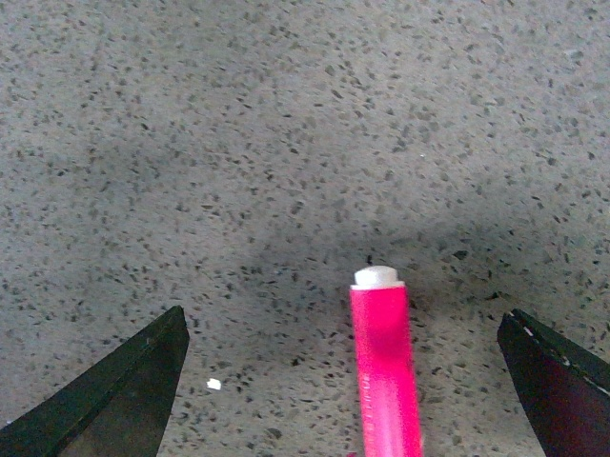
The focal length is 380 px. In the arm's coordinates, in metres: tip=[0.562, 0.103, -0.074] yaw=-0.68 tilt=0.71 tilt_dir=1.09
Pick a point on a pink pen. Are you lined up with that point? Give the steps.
Pink pen: pixel (379, 309)
Where the gripper would land, going straight down: (338, 315)
Error right in the image ≈ 0.012 m
Error up in the image ≈ 0.003 m
Image right, in the arm's axes = (cos(yaw), sin(yaw)) = (cos(-0.68), sin(-0.68)) = (0.778, -0.629)
Image up, in the arm's axes = (-sin(yaw), cos(yaw)) = (0.629, 0.778)
Move = error right · image right + error up · image up = 0.012 · (0.778, -0.629) + 0.003 · (0.629, 0.778) = (0.011, -0.005) m
New position = tip + move = (0.562, 0.103) + (0.011, -0.005) = (0.573, 0.098) m
Distance to move = √(0.011² + (-0.005)²) = 0.012 m
Lined up (within 0.02 m)? 0.012 < 0.02, so yes
